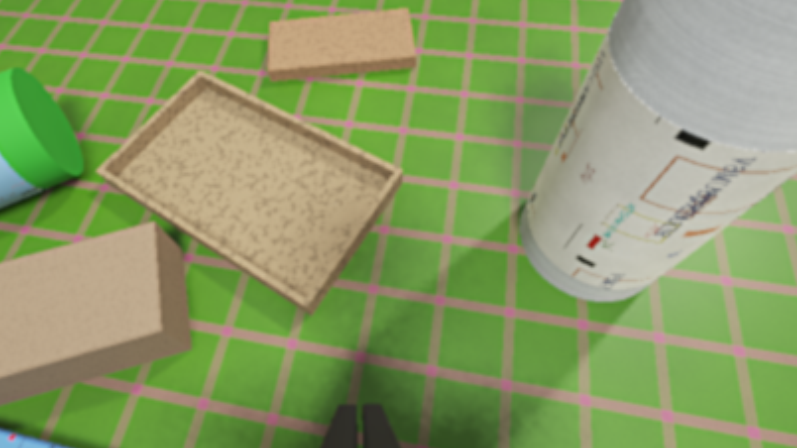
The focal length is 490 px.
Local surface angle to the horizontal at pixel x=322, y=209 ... 0°
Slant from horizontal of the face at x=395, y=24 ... 0°
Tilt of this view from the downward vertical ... 26°
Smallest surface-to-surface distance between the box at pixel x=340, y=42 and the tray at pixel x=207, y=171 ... 19 mm
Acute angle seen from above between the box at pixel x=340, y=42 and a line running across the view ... 6°
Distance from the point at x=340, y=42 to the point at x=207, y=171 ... 97 mm
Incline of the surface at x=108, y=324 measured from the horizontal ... 0°
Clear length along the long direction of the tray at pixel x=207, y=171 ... 116 mm
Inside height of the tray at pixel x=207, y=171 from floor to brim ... 9 mm
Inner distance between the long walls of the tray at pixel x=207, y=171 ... 67 mm
